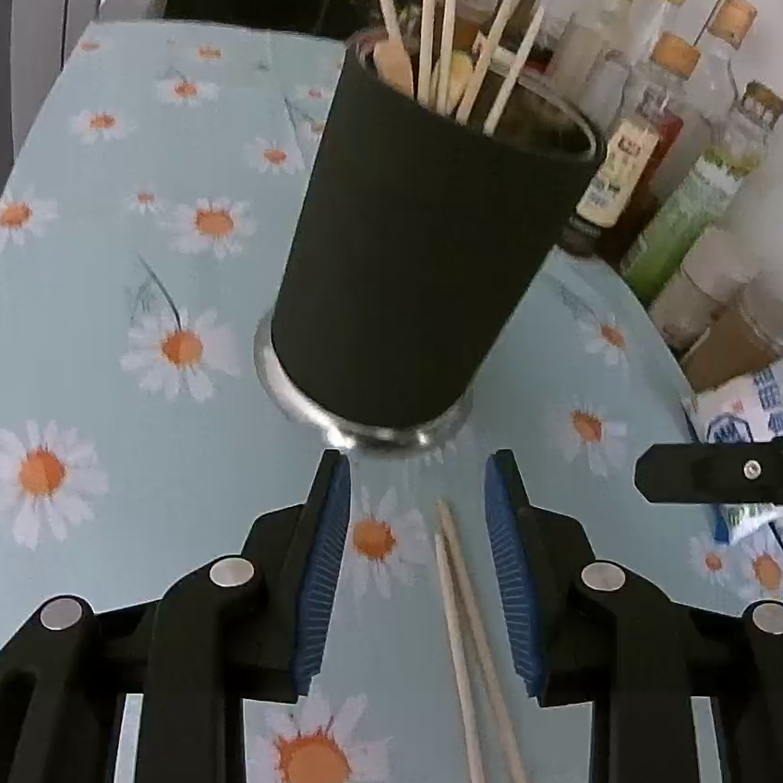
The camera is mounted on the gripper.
<question>How far back from the lens is the chopstick @ [446, 519]? A rough figure will do. Write numbers in words.</question>
<answer>Two hundred fifty-four millimetres</answer>
<question>What distance separates the black cup @ [426, 232] from the chopstick @ [446, 519]? A rough figure will do. Write numbers in words.</question>
<answer>One hundred thirty-seven millimetres</answer>
<question>open gripper how much for the black cup? A rough figure will do. Write numbers in words.</question>
<answer>Ninety-five millimetres</answer>
